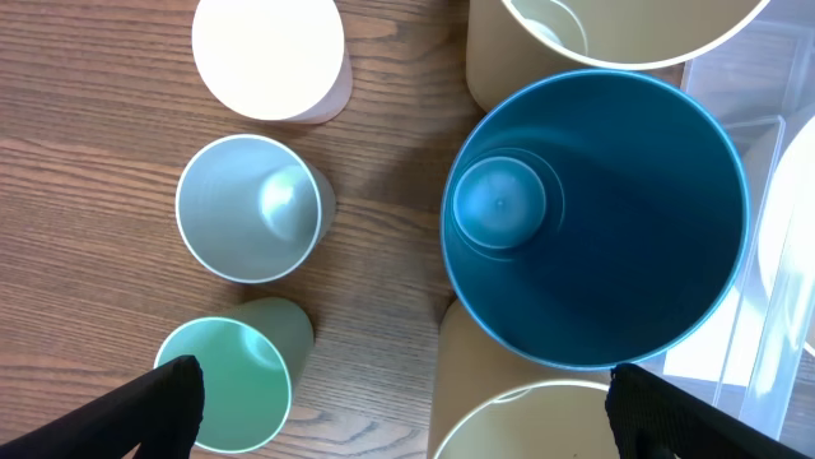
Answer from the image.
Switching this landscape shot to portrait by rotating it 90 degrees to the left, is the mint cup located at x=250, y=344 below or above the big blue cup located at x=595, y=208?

below

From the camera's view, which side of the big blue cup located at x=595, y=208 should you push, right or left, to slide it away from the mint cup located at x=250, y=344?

left

